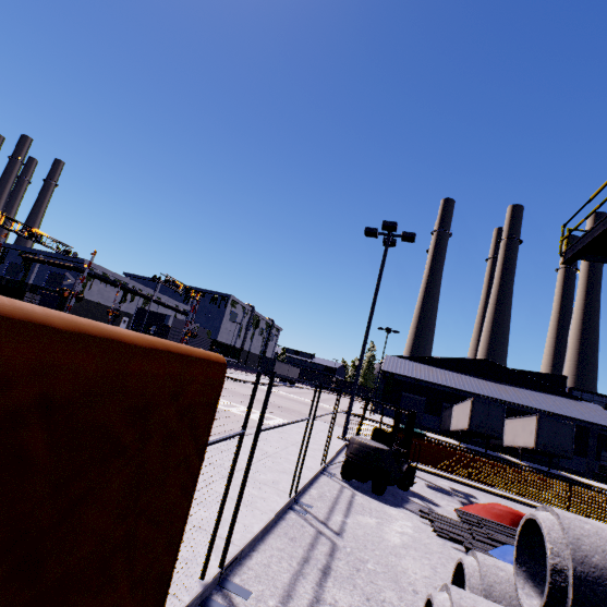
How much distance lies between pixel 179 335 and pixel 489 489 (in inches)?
1817

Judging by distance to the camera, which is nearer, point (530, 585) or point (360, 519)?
point (530, 585)

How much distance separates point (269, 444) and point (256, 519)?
5358 mm

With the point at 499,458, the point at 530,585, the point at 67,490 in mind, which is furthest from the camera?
the point at 499,458

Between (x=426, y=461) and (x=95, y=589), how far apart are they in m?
15.4

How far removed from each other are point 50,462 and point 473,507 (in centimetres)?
1085

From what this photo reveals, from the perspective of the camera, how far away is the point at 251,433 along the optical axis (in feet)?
36.1

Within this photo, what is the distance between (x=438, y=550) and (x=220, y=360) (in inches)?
248

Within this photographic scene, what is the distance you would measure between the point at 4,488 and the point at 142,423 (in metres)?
0.64

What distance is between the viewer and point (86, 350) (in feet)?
4.22

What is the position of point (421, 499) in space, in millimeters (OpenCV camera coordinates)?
(3147, 5327, 9568)

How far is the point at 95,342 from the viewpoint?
133 cm

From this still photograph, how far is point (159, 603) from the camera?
215 centimetres

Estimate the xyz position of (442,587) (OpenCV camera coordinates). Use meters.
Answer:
(1.24, 2.56, 3.18)

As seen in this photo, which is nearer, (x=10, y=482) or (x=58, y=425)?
(x=10, y=482)

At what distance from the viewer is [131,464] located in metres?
1.66

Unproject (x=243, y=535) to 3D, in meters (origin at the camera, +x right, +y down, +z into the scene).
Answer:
(-0.79, 3.04, 4.50)

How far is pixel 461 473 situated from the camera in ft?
47.1

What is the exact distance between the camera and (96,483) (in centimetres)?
145

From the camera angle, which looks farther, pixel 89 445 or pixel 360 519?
pixel 360 519

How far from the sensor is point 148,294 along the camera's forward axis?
68229mm

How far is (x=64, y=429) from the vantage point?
124 centimetres

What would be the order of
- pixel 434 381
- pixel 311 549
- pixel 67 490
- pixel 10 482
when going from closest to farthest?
1. pixel 10 482
2. pixel 67 490
3. pixel 311 549
4. pixel 434 381
